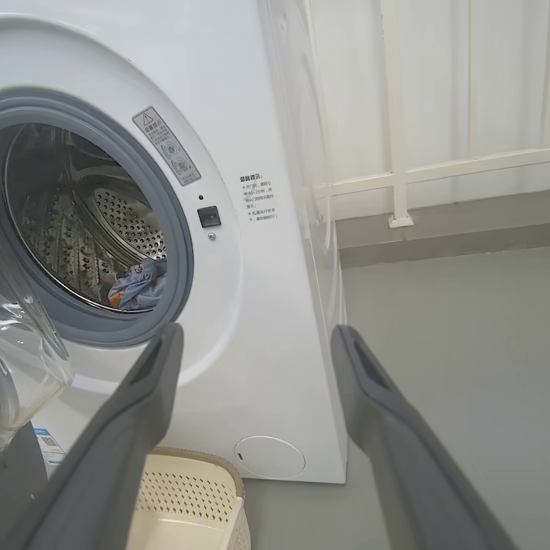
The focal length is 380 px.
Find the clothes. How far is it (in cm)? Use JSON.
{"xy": [140, 283], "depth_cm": 59.1}
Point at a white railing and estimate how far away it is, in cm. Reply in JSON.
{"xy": [522, 156], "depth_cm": 106.6}
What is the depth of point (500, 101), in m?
1.04
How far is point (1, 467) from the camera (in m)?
0.34
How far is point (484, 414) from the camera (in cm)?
64.5
